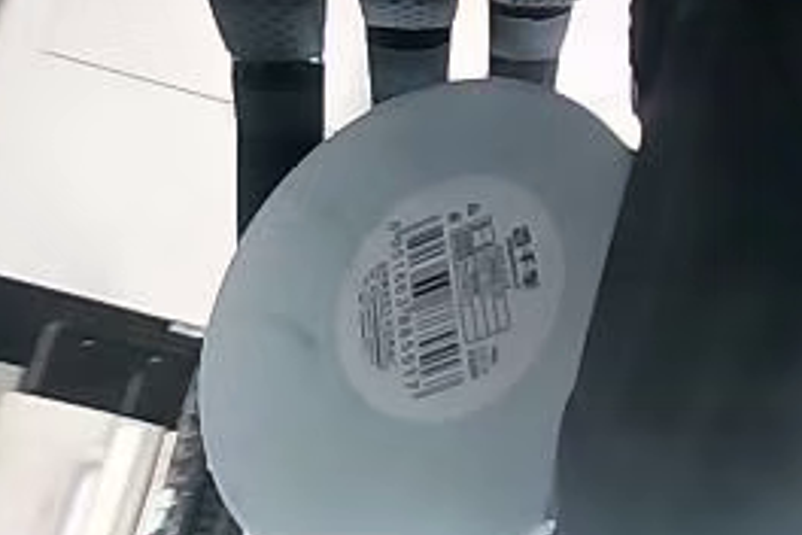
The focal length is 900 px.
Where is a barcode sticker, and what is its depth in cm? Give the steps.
Location: (451, 287)
Endpoints: (392, 414), (507, 183)
Apparent span = sqrt((507 - 392)^2 + (414 - 183)^2) = 258 px
True span: about 3.2 cm
Depth = focal length * true span / apparent span = 900 * 3.2 / 258 = 11.2 cm
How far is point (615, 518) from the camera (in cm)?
6.4
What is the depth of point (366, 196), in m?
0.125
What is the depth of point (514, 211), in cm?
11.2
